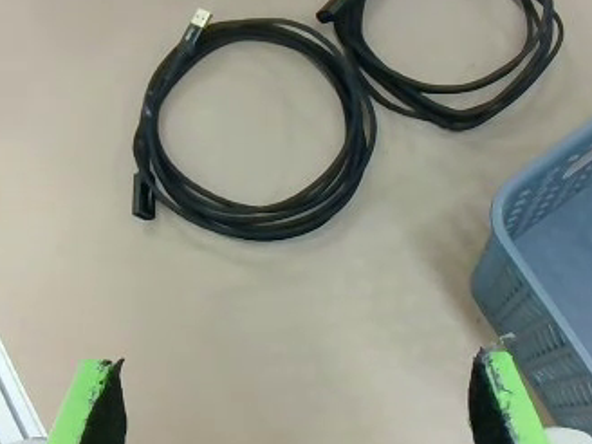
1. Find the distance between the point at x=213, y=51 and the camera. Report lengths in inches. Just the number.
18.9
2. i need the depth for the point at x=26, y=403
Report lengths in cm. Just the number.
54.2
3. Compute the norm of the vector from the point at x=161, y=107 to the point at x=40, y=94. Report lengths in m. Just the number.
0.106
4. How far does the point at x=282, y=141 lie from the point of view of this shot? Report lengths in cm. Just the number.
45.3
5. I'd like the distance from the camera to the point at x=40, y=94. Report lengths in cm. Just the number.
48.2
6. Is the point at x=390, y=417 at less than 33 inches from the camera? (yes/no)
Yes.
